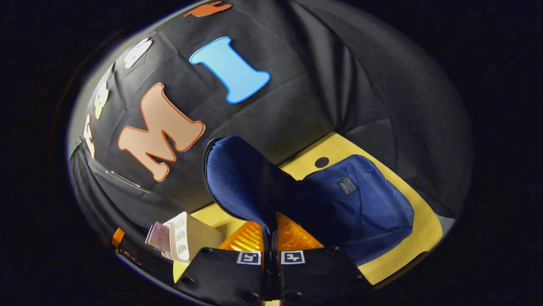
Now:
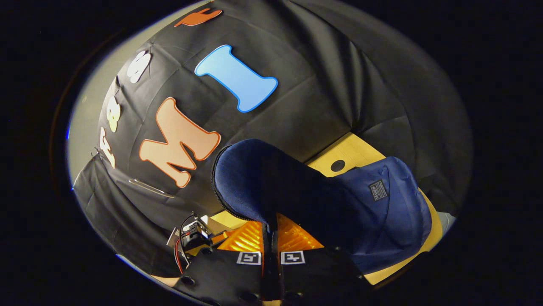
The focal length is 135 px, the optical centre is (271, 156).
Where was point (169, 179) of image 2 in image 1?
[146, 172]
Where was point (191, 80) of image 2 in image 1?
[184, 67]
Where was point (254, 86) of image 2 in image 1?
[246, 79]
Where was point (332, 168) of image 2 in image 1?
[316, 164]
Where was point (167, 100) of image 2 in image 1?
[156, 86]
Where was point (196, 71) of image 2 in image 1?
[190, 59]
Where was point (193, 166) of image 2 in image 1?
[173, 158]
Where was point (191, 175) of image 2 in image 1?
[170, 168]
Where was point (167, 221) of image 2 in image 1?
[143, 219]
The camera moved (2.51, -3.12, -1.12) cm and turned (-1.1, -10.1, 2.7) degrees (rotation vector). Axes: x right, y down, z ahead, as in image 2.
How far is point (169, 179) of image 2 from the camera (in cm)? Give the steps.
In image 1: (146, 172)
Lens distortion: too large to triangulate
Estimated depth: about 52.9 cm
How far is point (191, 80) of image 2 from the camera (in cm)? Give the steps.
In image 1: (184, 67)
Lens distortion: too large to triangulate
Estimated depth: about 32.8 cm
